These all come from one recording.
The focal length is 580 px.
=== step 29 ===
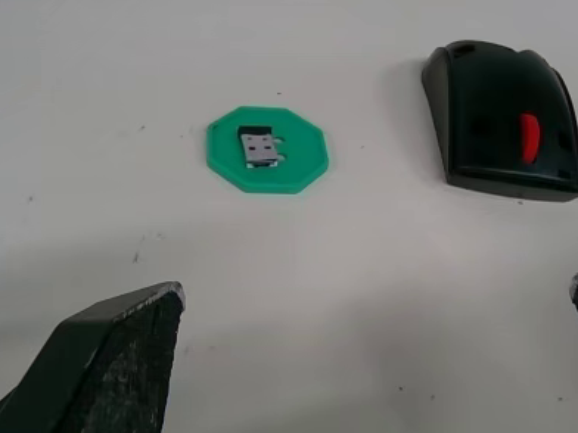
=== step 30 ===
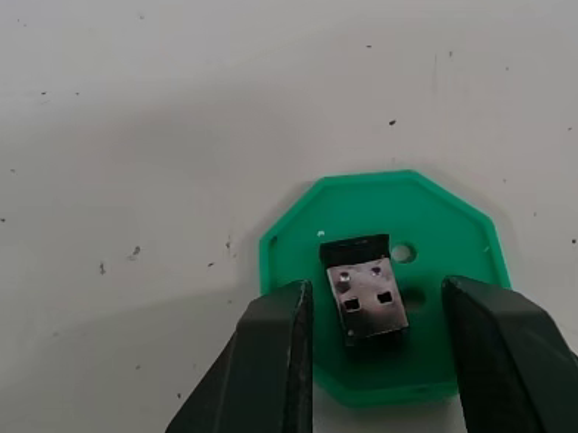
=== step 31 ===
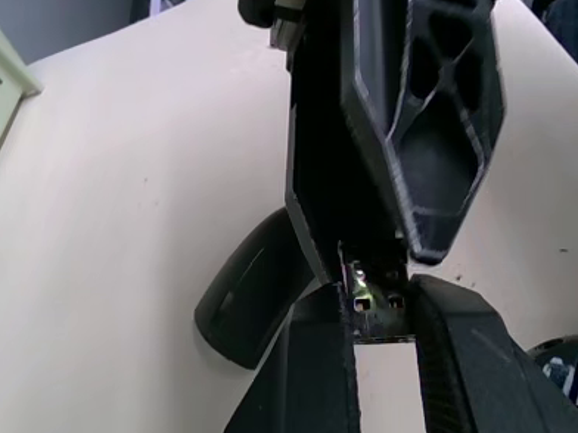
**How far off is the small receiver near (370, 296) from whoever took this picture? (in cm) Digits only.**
10.1

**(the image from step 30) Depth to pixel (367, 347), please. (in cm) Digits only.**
10.4

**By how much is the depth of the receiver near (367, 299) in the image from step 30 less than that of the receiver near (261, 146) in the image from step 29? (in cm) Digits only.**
12.8

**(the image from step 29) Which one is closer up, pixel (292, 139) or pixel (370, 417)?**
pixel (370, 417)

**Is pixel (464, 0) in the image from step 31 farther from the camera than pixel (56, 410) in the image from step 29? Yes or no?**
Yes

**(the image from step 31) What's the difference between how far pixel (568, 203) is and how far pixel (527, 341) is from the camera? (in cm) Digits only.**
3.6

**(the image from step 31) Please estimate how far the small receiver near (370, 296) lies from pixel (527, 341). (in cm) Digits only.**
16.3

